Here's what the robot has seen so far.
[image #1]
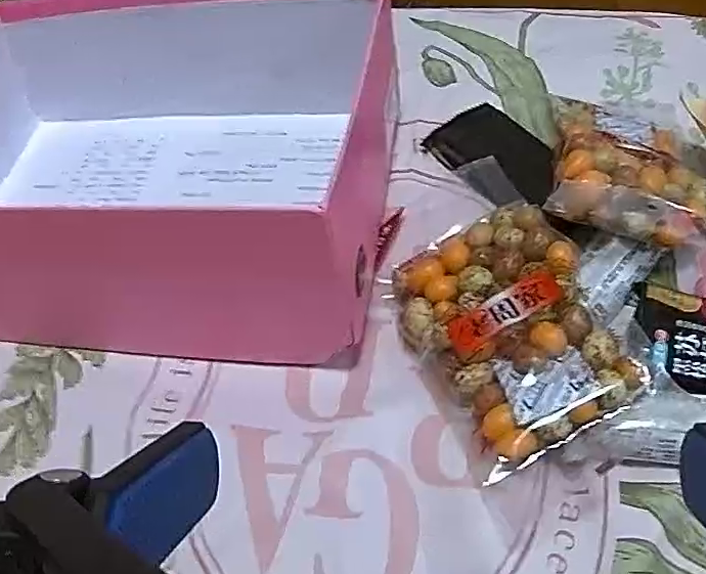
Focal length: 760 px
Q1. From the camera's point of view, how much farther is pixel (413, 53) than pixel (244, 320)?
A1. 0.192 m

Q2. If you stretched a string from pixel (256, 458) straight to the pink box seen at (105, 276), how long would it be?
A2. 0.112 m

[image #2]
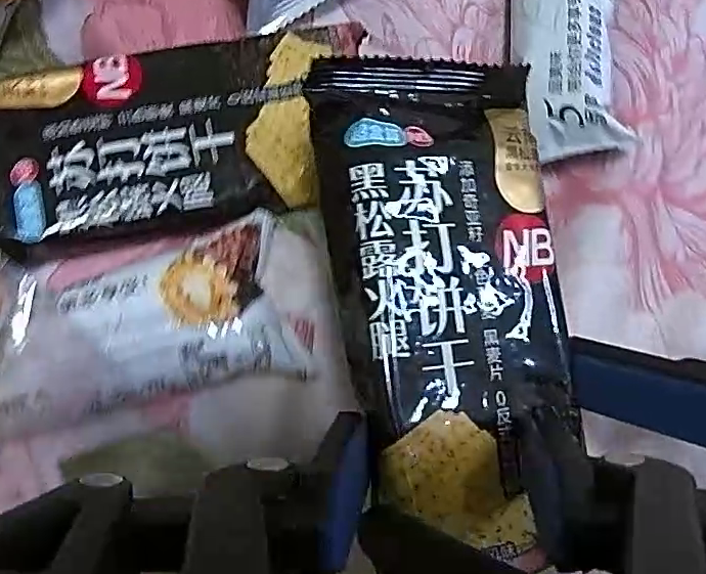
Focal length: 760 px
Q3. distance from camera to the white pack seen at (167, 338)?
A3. 0.183 m

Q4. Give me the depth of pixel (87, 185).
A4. 0.199 m

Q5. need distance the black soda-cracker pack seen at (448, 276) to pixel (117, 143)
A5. 0.100 m

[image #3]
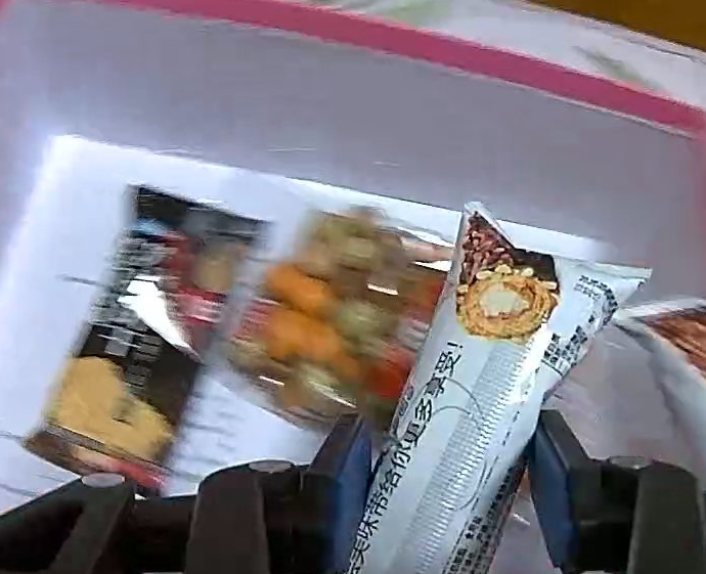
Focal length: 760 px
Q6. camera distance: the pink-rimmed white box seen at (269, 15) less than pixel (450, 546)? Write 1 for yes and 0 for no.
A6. 0

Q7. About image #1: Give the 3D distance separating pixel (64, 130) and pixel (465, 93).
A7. 0.298 m

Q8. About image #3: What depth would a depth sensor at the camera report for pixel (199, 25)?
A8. 0.257 m

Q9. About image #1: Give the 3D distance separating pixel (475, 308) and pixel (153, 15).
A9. 0.284 m

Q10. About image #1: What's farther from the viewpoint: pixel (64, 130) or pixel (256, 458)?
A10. pixel (64, 130)

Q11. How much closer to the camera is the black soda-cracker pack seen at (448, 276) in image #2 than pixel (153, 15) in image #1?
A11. 0.295 m

